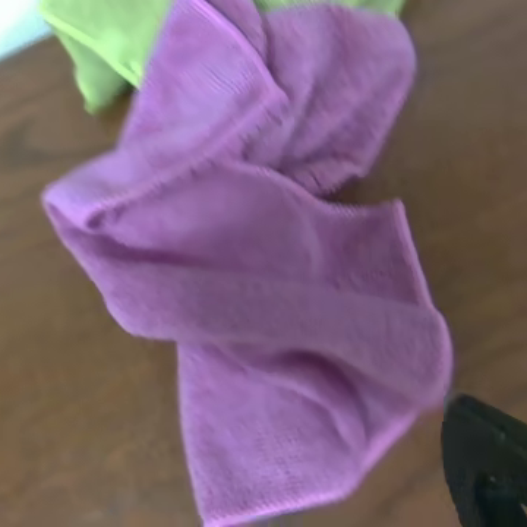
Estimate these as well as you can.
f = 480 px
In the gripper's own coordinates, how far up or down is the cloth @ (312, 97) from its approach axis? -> up 5.0 centimeters
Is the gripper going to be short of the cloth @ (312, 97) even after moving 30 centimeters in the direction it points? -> nope
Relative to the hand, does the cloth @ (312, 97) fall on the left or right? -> right
